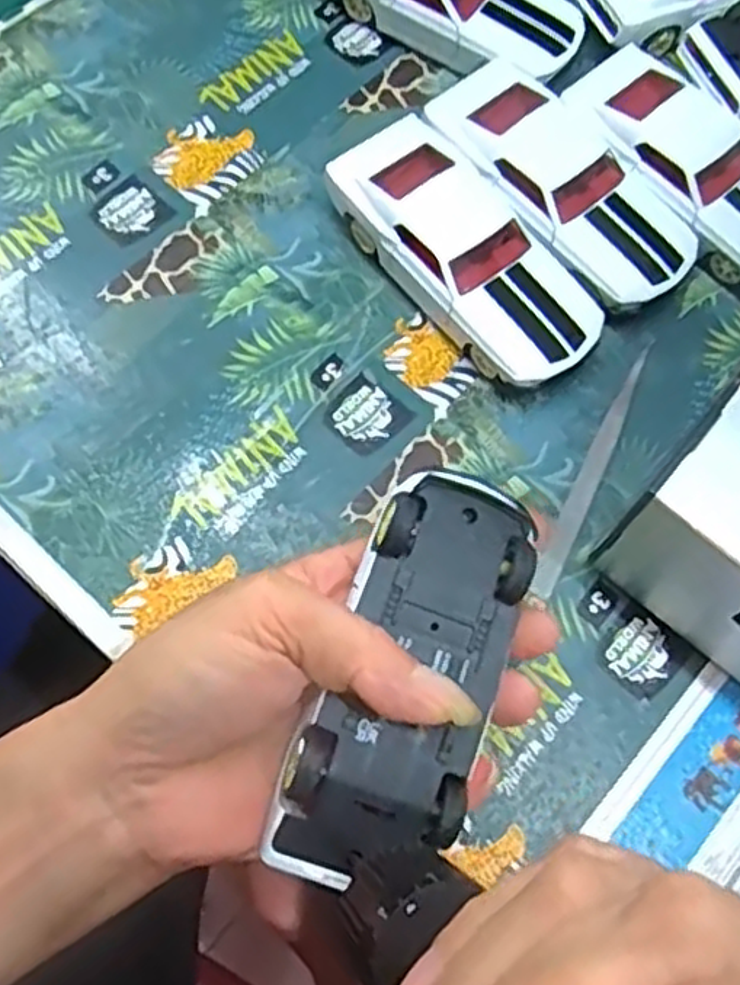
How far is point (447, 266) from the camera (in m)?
0.352
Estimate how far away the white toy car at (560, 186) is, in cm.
38.3
